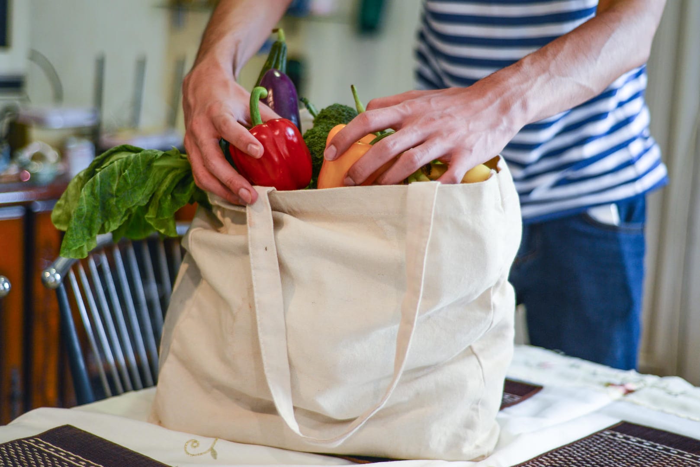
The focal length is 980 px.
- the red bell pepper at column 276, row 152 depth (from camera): 102.4 cm
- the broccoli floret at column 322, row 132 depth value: 108.0 cm
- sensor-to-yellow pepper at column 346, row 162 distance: 100.8 cm
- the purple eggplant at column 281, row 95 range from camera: 114.9 cm
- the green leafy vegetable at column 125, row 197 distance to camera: 109.8 cm
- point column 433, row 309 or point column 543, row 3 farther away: point column 543, row 3
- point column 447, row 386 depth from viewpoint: 101.2 cm
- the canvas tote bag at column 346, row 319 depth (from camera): 96.7 cm
